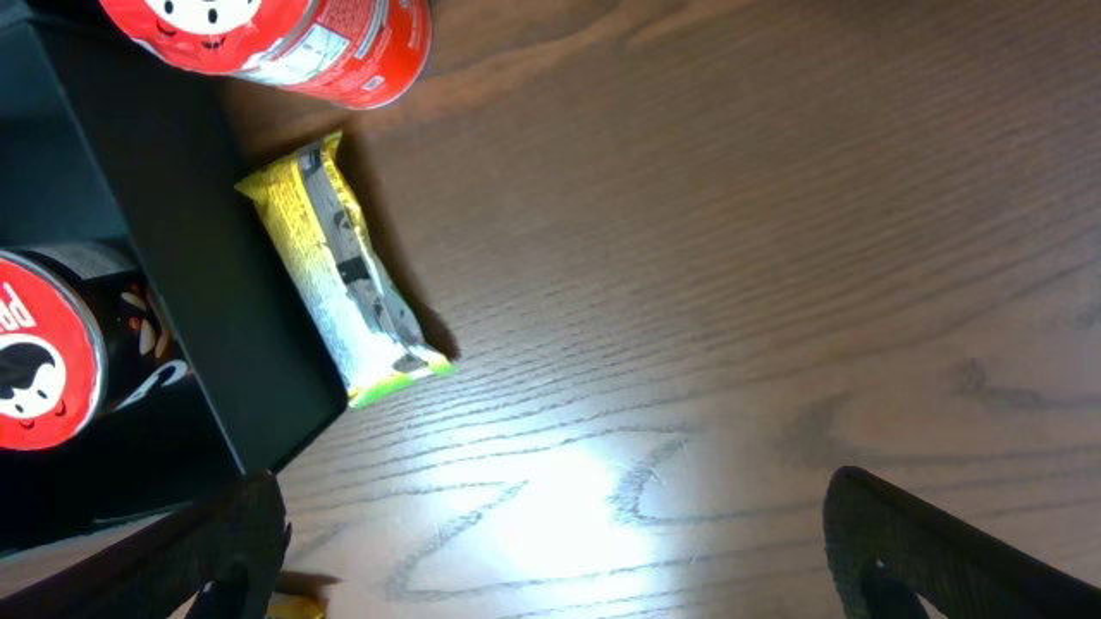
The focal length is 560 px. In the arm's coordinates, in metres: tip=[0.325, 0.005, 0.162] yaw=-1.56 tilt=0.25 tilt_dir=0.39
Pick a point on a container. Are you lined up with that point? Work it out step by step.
Container: pixel (338, 50)
Spot straight below the gripper: (581, 307)
Gap right in the picture ≈ -0.078 m
Gap up in the picture ≈ 0.099 m
Picture right, in the arm's axes = (cos(yaw), sin(yaw)) = (cos(-1.56), sin(-1.56)) = (0.011, -1.000)
Picture up, in the arm's axes = (-sin(yaw), cos(yaw)) = (1.000, 0.011)
Move = gap right × picture right + gap up × picture up = -0.078 × (0.011, -1.000) + 0.099 × (1.000, 0.011) = (0.098, 0.079) m
New position = tip + move = (0.325, 0.005) + (0.098, 0.079) = (0.423, 0.084) m
Distance to move = √(0.098² + 0.079²) = 0.126 m
Lined up (within 0.02 m)? 0.126 ≥ 0.02, so no
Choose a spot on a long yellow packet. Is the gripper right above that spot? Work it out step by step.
Long yellow packet: pixel (307, 207)
Spot straight below the gripper: (581, 307)
Gap right in the picture ≈ -0.120 m
Gap up in the picture ≈ 0.047 m
Picture right, in the arm's axes = (cos(yaw), sin(yaw)) = (cos(-1.56), sin(-1.56)) = (0.011, -1.000)
Picture up, in the arm's axes = (-sin(yaw), cos(yaw)) = (1.000, 0.011)
Move = gap right × picture right + gap up × picture up = -0.120 × (0.011, -1.000) + 0.047 × (1.000, 0.011) = (0.046, 0.121) m
New position = tip + move = (0.325, 0.005) + (0.046, 0.121) = (0.371, 0.126) m
Distance to move = √(0.046² + 0.121²) = 0.129 m
Lined up (within 0.02 m)? 0.129 ≥ 0.02, so no
